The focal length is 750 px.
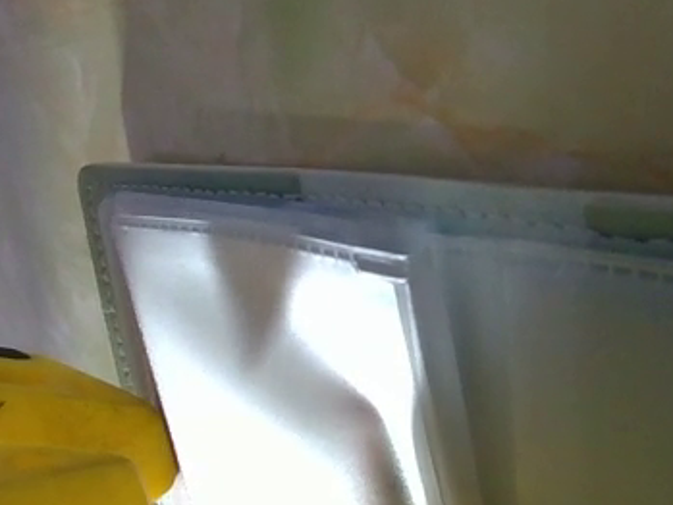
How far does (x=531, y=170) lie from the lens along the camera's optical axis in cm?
7.2

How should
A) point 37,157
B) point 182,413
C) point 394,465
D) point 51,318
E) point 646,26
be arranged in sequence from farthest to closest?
point 51,318 → point 37,157 → point 182,413 → point 394,465 → point 646,26

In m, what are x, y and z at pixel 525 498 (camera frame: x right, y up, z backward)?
(0.019, -0.025, -0.075)

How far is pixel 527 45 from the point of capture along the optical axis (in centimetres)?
6.9

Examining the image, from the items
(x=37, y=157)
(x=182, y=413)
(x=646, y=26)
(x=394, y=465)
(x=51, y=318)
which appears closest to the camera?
(x=646, y=26)

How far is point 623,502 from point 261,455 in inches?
2.25

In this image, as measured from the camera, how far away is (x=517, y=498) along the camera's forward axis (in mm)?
76

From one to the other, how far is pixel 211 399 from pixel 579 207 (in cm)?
6.7

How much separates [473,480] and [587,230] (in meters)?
0.031

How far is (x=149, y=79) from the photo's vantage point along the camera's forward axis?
0.409 feet

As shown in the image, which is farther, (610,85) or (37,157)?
(37,157)

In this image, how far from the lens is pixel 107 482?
9.7 centimetres

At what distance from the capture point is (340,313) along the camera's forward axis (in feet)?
0.289

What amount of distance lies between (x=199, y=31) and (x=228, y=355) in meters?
0.046

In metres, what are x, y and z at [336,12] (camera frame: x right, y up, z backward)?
(0.000, 0.027, -0.088)

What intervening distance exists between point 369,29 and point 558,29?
24 mm

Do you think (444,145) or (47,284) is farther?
(47,284)

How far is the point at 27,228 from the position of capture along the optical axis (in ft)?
0.624

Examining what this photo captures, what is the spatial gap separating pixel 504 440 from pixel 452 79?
3.7cm

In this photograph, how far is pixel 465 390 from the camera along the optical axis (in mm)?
78

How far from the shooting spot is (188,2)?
111 mm

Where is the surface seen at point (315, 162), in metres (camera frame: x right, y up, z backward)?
(-0.003, 0.011, -0.097)

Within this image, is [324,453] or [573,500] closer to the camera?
[573,500]
